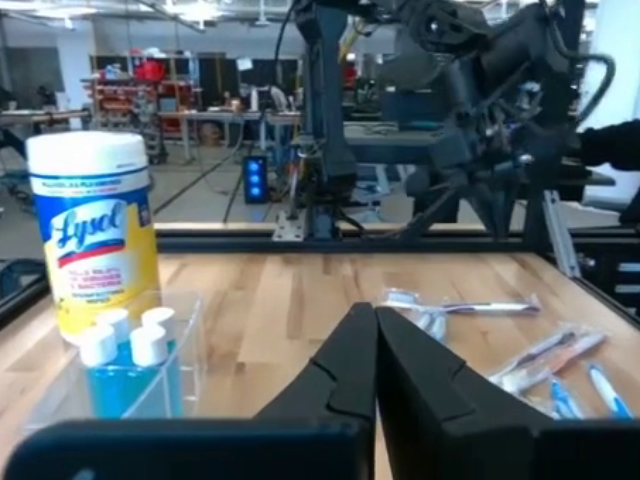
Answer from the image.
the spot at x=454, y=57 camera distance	496 millimetres.
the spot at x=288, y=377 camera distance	409 millimetres.
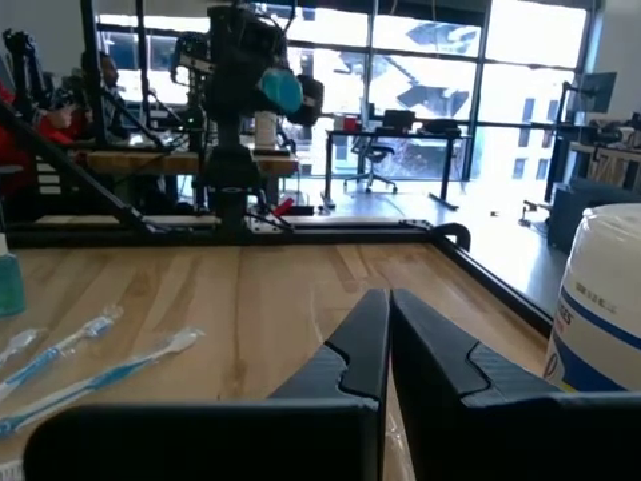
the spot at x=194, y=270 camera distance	648 millimetres.
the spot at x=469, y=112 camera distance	4774 millimetres.
